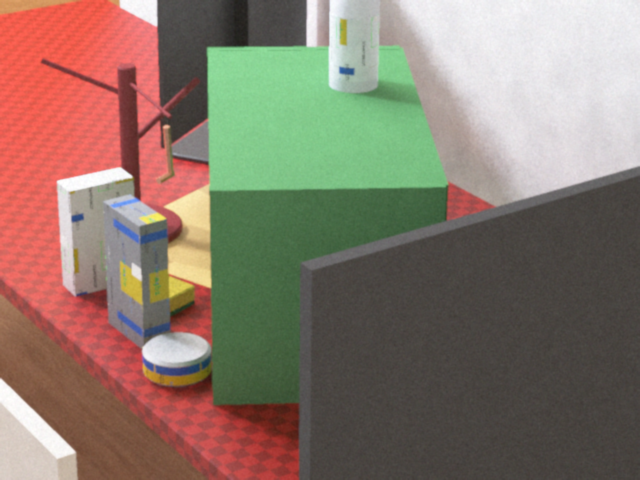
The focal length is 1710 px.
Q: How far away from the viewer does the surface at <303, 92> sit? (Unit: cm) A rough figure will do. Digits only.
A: 224
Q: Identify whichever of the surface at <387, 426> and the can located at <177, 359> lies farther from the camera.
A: can located at <177, 359>
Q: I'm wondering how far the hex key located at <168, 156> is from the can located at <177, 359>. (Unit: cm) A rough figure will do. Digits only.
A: 33
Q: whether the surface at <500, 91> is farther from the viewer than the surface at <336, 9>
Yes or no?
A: yes
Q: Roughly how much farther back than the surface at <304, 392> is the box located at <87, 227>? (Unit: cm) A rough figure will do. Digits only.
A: 58
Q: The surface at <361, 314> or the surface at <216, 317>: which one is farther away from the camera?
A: surface at <216, 317>
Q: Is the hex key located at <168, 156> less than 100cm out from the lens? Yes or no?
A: no
